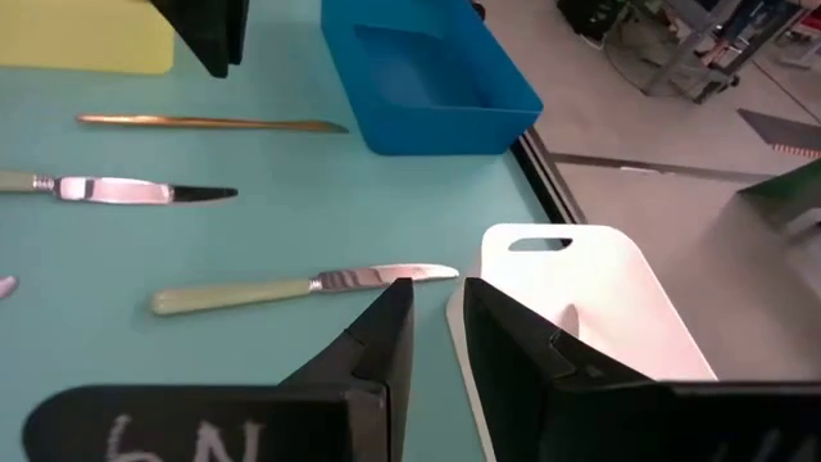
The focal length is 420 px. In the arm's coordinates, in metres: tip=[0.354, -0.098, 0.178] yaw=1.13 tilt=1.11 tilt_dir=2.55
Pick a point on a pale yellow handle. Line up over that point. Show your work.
Pale yellow handle: pixel (175, 300)
Spot straight below the gripper: below the picture
Offset right in the picture ~ -0.108 m
Offset up in the picture ~ 0.077 m
Picture right, in the arm's axes = (cos(yaw), sin(yaw)) = (cos(1.13), sin(1.13)) = (0.427, 0.904)
Picture up, in the arm's axes = (-sin(yaw), cos(yaw)) = (-0.904, 0.427)
Move = offset right * picture right + offset up * picture up = -0.108 * (0.427, 0.904) + 0.077 * (-0.904, 0.427) = (-0.116, -0.065) m
New position = tip + move = (0.354, -0.098) + (-0.116, -0.065) = (0.238, -0.163) m
Distance to move = sqrt((-0.116)**2 + (-0.065)**2) = 0.133 m
Lined up before the move (within 0.02 m)? 0.133 >= 0.02, so no
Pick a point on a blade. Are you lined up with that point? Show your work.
Blade: pixel (372, 276)
Spot straight below the gripper: below the picture
Offset right in the picture ~ 0.015 m
Offset up in the picture ~ 0.126 m
Picture right, in the arm's axes = (cos(yaw), sin(yaw)) = (cos(1.13), sin(1.13)) = (0.427, 0.904)
Picture up, in the arm's axes = (-sin(yaw), cos(yaw)) = (-0.904, 0.427)
Move = offset right * picture right + offset up * picture up = 0.015 * (0.427, 0.904) + 0.126 * (-0.904, 0.427) = (-0.107, 0.067) m
New position = tip + move = (0.354, -0.098) + (-0.107, 0.067) = (0.247, -0.031) m
Distance to move = sqrt((-0.107)**2 + 0.067**2) = 0.126 m
Lined up (within 0.02 m)? 0.126 >= 0.02, so no
